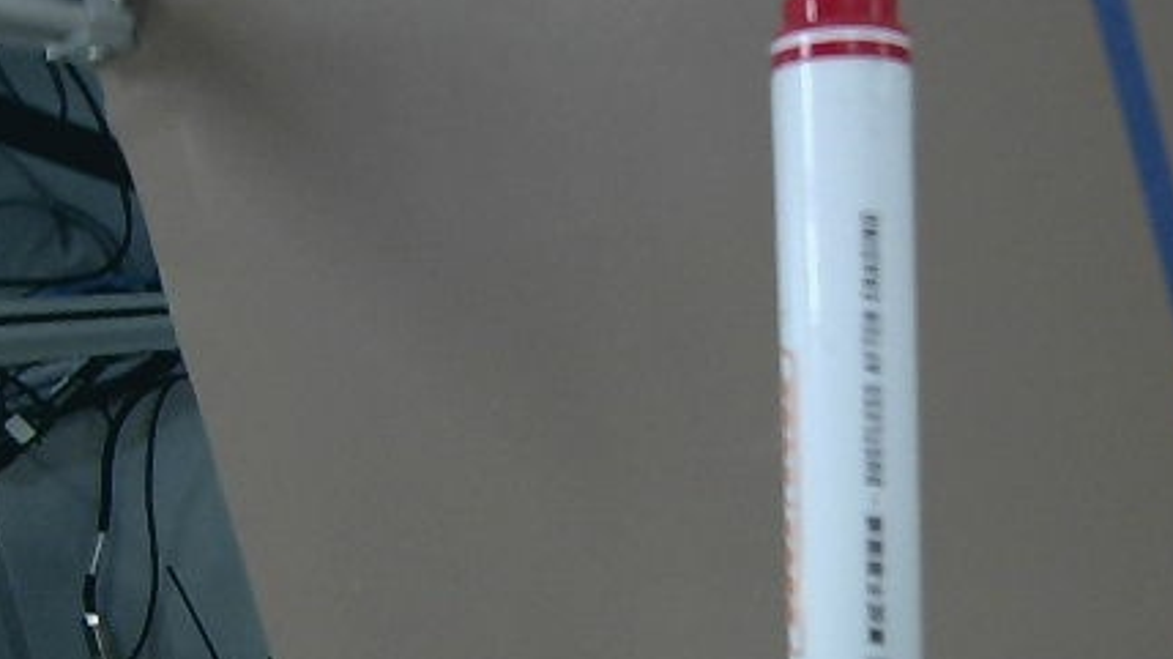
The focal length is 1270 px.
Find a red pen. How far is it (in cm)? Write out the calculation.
Pixel: (846, 529)
Edges: (787, 527), (921, 525)
Apparent size = √((921 - 787)² + (527 - 525)²) = 134 px
Real size ≈ 1.3 cm
Depth = focal length × real size / apparent size = 1270 × 1.3 / 134 = 12.3 cm
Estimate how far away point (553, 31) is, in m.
0.44
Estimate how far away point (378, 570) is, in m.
0.50
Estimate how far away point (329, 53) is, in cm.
47.1
